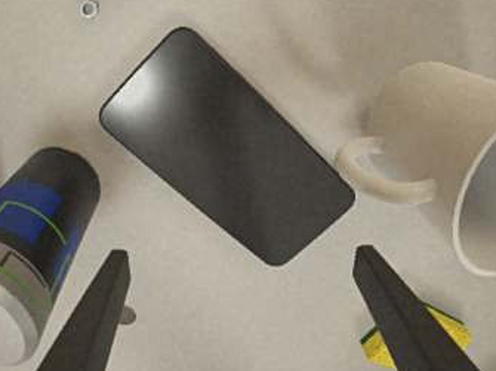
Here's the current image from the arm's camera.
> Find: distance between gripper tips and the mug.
Close to 10.2 centimetres.
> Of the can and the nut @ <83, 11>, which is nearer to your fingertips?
The can — that one's closer.
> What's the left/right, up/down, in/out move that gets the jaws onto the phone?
The phone is 0.4 centimetres to the left, 1.2 centimetres up and 10.4 centimetres forward.
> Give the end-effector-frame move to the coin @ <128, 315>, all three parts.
It's 7.6 centimetres to the left, 12.4 centimetres down and 11.3 centimetres forward.
